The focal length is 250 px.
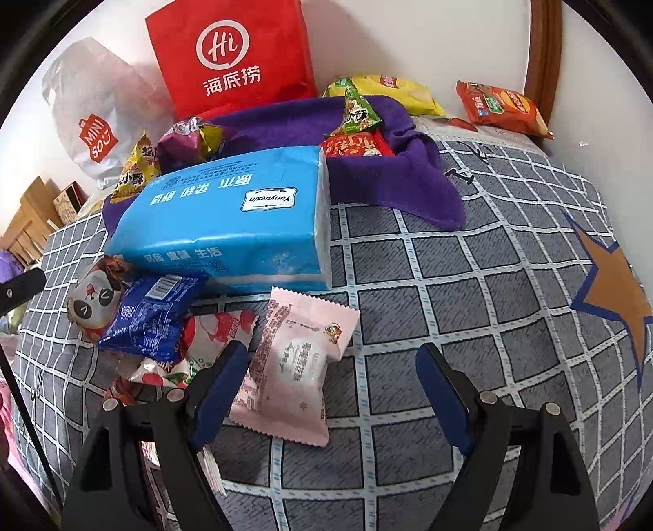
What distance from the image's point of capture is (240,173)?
133mm

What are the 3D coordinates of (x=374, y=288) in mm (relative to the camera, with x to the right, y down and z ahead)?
(25, 6, 149)

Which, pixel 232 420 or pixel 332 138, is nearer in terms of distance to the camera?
pixel 232 420

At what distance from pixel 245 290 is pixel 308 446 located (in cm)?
9.7

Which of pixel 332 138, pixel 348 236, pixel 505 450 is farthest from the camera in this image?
pixel 332 138

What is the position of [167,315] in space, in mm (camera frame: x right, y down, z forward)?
(-81, 19, 104)

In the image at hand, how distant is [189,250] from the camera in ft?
0.375

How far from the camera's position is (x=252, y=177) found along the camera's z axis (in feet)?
0.421

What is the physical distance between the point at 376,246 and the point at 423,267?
3.5cm

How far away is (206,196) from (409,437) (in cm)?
16.6

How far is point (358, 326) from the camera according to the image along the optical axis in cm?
13.7

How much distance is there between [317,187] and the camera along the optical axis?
0.405 ft

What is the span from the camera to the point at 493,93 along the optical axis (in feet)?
0.941

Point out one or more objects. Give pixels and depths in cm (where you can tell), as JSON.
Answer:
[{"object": "pink snack packet", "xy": [298, 364], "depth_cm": 11.1}, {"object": "blue packet", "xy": [151, 319], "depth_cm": 9.8}, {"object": "white plastic bag", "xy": [90, 114]}, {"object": "panda packet", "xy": [90, 306]}, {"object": "red paper bag", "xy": [233, 53]}, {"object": "blue tissue pack", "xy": [229, 221], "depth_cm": 11.4}]

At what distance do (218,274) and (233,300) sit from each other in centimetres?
2.7

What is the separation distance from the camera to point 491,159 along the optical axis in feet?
0.731

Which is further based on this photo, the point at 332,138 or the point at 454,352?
the point at 332,138

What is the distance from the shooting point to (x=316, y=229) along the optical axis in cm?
10.9
